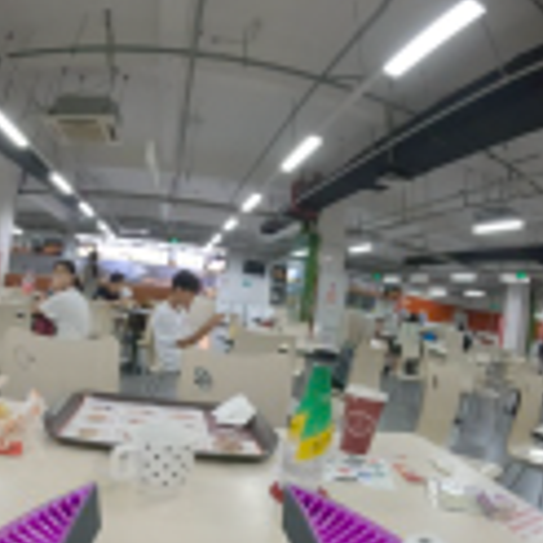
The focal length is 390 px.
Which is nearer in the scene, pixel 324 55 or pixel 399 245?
pixel 324 55

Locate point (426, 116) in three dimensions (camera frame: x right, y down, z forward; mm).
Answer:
(1781, -1782, 3797)

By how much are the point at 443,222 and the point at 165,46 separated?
19.827 ft

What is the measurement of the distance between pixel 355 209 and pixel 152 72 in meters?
5.12

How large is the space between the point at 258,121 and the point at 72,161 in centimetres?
359.1

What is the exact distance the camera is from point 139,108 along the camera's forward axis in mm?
4895

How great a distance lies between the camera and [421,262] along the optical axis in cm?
841.8

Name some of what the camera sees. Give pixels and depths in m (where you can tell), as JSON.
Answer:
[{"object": "small container", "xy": [2, 421], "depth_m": 0.457}, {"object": "small clear glass cup", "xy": [156, 470]}, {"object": "green-and-yellow bottle", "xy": [315, 412], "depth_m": 0.495}, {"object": "dark tray", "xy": [156, 426], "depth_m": 0.472}, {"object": "reddish cup", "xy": [359, 417], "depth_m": 0.697}]

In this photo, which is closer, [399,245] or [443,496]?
[443,496]

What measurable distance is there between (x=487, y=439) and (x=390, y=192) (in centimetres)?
465.6

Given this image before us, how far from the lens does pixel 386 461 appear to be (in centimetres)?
66.2

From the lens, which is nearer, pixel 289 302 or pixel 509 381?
pixel 509 381

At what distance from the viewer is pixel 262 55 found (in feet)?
12.13

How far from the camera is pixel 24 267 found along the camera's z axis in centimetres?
674.8

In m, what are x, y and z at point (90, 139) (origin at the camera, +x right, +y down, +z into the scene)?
(-2.165, -1.783, 4.316)

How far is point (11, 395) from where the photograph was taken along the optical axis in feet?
2.72

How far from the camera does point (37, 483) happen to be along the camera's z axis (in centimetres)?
36.7

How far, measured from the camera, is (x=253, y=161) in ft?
21.27
